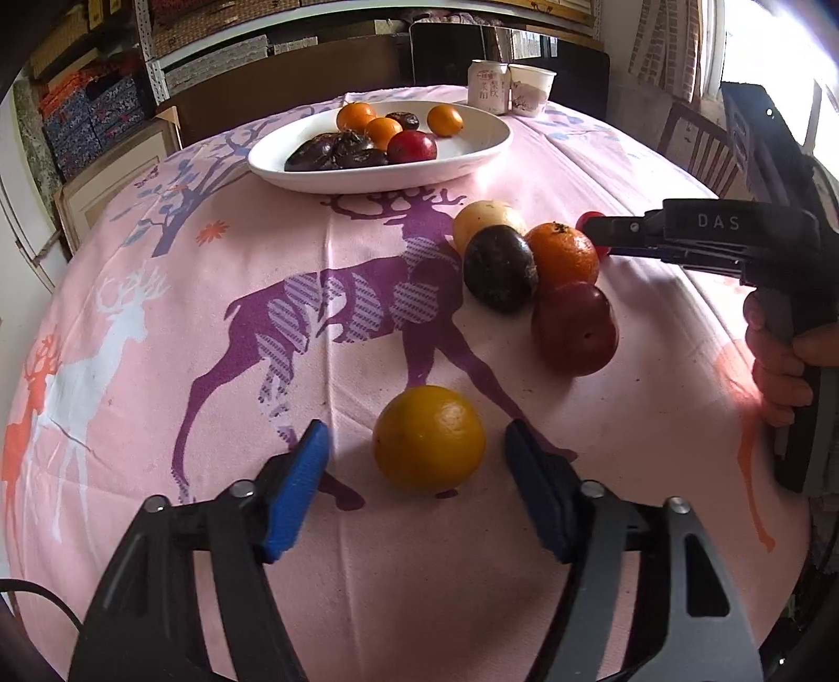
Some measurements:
From the camera's view, is it untrue that the red fruit at x=575, y=328 is not to the left of the orange at x=429, y=441?
no
Suppose the frame gets spun around a half turn. Would the red fruit at x=575, y=328 then be to the right or left of the orange at x=429, y=441?
left
